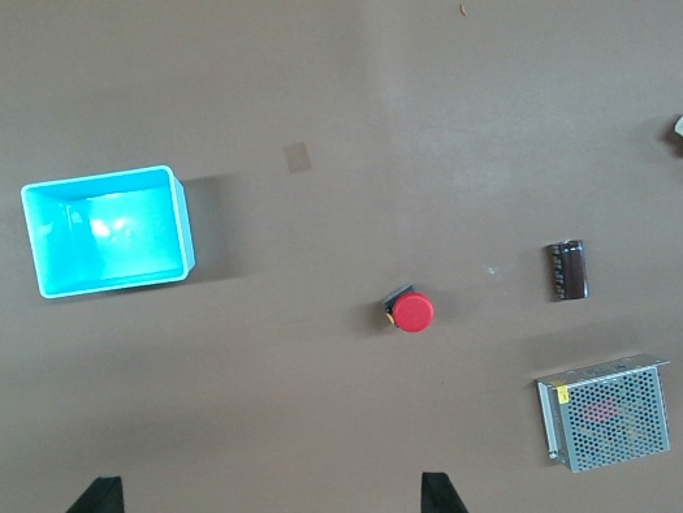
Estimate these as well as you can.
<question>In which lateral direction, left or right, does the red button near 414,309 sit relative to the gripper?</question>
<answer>right</answer>
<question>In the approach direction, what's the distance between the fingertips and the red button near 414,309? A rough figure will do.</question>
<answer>32 cm</answer>
